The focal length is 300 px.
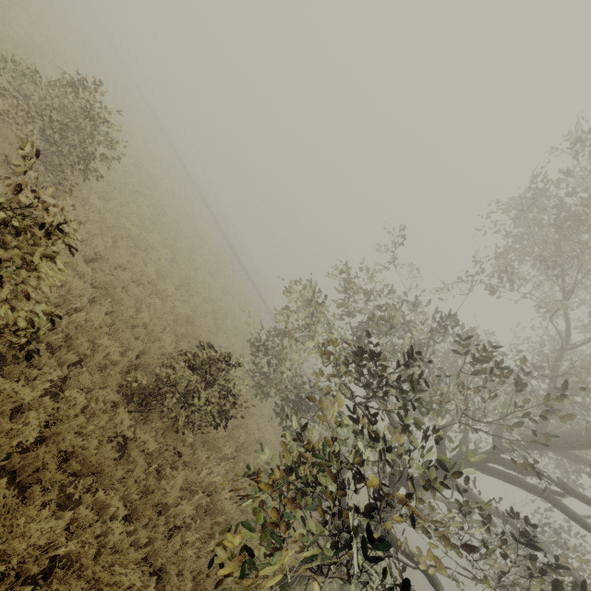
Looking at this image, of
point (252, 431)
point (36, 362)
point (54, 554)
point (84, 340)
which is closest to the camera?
point (54, 554)

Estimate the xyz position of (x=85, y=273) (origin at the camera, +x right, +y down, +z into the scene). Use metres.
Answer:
(-5.85, -0.60, 8.23)

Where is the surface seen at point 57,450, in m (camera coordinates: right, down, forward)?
(-4.18, 2.72, 5.20)

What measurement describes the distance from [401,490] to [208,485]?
6.58 meters

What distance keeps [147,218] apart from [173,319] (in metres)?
5.84

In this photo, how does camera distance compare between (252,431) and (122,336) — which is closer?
(122,336)

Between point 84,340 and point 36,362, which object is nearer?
point 36,362

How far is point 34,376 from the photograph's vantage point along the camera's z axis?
556 cm

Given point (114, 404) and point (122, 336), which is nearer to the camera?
point (114, 404)

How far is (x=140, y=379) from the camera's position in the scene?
710 centimetres

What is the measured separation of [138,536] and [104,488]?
1118 mm

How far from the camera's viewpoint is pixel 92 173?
31.6 ft

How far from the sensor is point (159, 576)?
5.77 m

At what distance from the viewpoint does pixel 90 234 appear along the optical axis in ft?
30.0

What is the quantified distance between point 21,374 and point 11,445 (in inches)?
63.7

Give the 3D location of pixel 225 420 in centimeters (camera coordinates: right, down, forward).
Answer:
(-183, 329, 777)

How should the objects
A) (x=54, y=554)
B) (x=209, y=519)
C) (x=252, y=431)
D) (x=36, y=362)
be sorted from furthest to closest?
(x=252, y=431)
(x=209, y=519)
(x=36, y=362)
(x=54, y=554)

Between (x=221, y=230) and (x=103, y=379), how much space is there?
91.5 feet

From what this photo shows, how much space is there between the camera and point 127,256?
10914 mm

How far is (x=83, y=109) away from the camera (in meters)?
7.59

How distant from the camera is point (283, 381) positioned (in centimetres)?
1077

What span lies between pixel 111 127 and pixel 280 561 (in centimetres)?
1024
